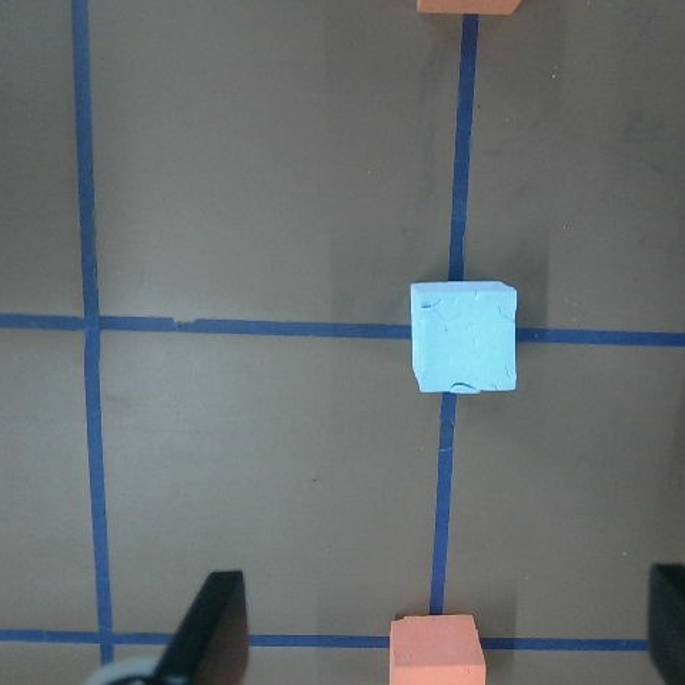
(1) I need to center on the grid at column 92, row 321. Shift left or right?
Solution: Left
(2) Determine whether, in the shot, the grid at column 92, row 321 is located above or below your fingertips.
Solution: Above
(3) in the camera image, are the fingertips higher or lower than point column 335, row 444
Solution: Lower
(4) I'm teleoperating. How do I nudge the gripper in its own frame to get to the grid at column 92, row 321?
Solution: Left 216 millimeters, up 40 millimeters, forward 291 millimeters
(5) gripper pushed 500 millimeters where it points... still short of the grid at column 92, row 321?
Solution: No
